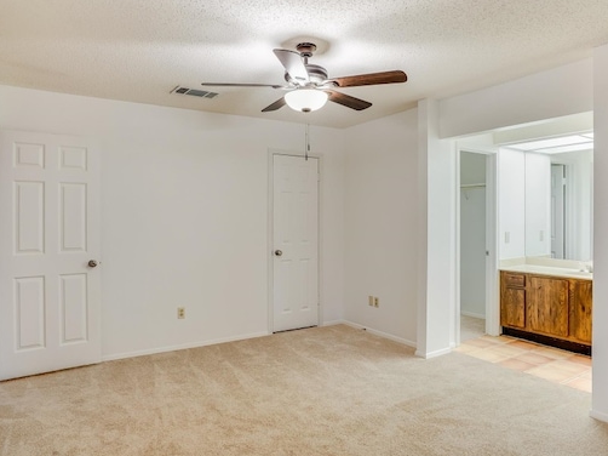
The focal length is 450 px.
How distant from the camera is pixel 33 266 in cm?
395

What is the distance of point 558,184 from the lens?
5.06m

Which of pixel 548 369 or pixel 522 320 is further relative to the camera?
pixel 522 320

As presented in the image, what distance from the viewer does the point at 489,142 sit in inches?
192

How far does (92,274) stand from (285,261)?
201cm

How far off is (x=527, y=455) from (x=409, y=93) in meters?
2.93

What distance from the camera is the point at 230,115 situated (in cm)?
487

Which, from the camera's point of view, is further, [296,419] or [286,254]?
[286,254]

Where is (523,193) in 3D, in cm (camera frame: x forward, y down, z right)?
(521, -41, 263)

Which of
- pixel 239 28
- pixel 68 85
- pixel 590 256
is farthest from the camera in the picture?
pixel 590 256

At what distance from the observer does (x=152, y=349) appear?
4508 mm

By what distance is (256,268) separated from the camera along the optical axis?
5066 mm

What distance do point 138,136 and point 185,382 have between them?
235cm

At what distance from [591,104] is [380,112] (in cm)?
213

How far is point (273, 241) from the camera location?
16.9ft

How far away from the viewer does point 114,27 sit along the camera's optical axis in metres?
2.68

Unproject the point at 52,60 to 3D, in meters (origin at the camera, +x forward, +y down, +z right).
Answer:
(3.25, -1.20, -1.79)

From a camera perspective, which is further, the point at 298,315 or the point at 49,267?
the point at 298,315

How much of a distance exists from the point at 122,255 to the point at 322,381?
2225 mm

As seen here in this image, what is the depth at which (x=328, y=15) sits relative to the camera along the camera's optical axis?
245cm

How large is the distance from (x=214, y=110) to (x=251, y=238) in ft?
4.66

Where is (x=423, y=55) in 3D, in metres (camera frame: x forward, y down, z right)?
(3.04, -1.20, 0.83)

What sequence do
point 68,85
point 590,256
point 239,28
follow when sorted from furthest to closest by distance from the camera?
point 590,256
point 68,85
point 239,28
